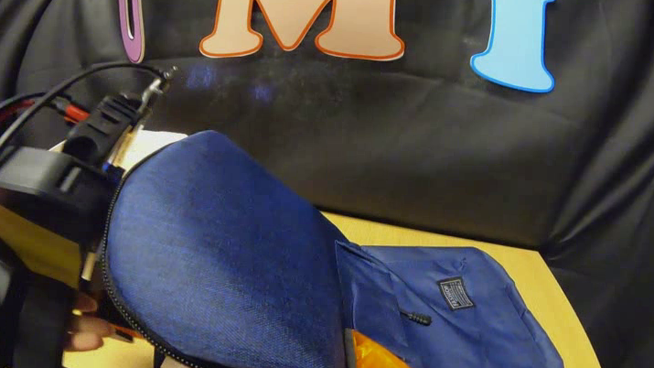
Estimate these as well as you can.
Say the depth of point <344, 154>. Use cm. about 51.2 cm
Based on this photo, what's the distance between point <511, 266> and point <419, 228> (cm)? about 19.4 cm
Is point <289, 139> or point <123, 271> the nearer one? point <123, 271>
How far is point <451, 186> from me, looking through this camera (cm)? about 48.4 cm
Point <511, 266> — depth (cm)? about 41.8 cm
